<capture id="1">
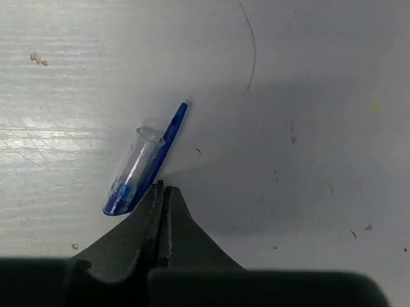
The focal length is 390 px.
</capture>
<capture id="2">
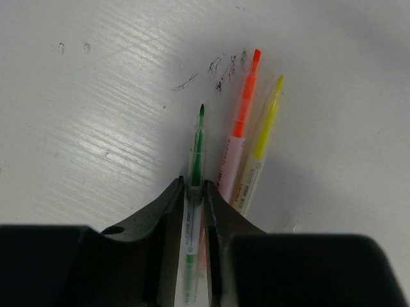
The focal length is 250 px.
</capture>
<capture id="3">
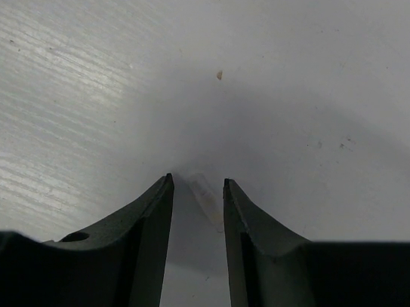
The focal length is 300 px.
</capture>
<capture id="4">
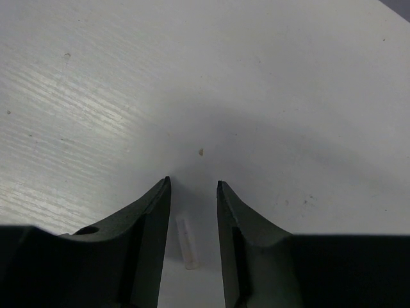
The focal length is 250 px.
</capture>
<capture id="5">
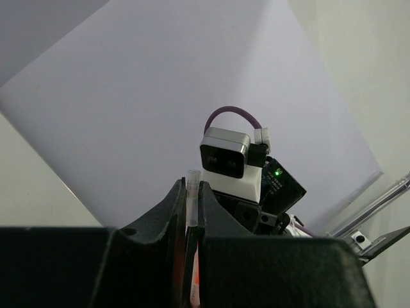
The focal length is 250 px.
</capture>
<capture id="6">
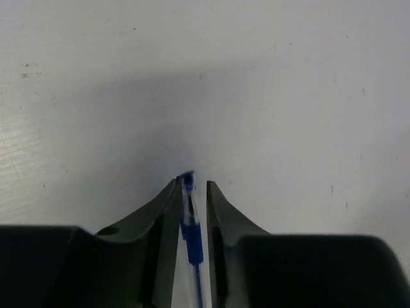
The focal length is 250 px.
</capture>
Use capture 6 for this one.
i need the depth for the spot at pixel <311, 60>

23.3 centimeters.

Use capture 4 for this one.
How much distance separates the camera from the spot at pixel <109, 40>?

13.9 centimeters.

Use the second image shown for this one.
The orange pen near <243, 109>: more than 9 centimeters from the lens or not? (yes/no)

Yes.

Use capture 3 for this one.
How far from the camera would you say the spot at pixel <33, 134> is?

13.9 centimeters.

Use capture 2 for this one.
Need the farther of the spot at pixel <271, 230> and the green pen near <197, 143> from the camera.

The spot at pixel <271, 230>.

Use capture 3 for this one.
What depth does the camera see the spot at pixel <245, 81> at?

15.1 centimeters.

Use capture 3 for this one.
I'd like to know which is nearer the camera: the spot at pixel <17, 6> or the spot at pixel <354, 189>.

The spot at pixel <17, 6>.

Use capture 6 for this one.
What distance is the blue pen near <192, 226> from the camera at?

17.9 centimeters.

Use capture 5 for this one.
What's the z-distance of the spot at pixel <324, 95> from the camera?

82.5 centimeters.

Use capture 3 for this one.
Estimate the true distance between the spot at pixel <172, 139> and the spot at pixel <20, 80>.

7.4 centimeters.

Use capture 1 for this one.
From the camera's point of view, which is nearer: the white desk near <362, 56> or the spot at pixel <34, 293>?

The spot at pixel <34, 293>.

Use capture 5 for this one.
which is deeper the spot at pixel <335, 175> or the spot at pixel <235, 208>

The spot at pixel <335, 175>.

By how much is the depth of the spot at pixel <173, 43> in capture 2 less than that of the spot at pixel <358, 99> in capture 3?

3.5 centimeters.

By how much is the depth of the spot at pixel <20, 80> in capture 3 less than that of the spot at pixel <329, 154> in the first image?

2.0 centimeters.

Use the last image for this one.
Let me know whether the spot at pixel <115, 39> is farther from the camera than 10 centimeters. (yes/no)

Yes.

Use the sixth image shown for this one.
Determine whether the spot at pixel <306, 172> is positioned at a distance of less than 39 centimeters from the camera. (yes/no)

Yes.

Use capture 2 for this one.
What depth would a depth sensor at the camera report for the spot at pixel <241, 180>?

15.1 centimeters.

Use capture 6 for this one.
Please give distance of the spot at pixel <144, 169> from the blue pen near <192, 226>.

5.4 centimeters.

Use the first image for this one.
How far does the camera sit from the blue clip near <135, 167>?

14.7 centimeters.

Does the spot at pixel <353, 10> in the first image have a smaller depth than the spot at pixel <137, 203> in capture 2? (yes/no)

Yes.

